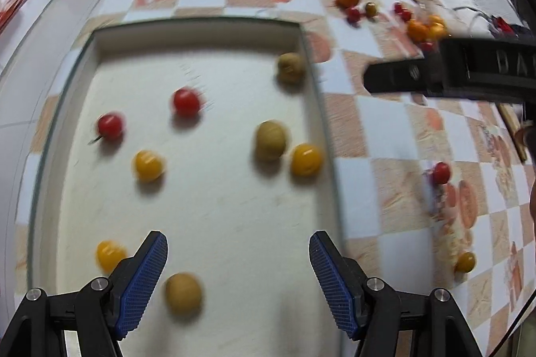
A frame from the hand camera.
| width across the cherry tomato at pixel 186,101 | 0.8 in. |
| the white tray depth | 6.5 in. |
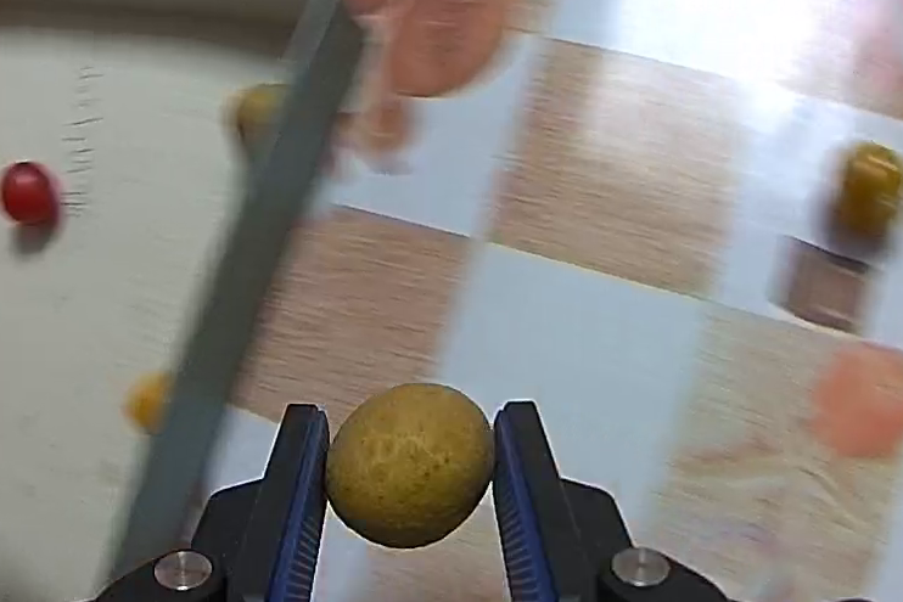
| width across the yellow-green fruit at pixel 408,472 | 0.9 in. |
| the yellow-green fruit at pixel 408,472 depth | 4.3 in. |
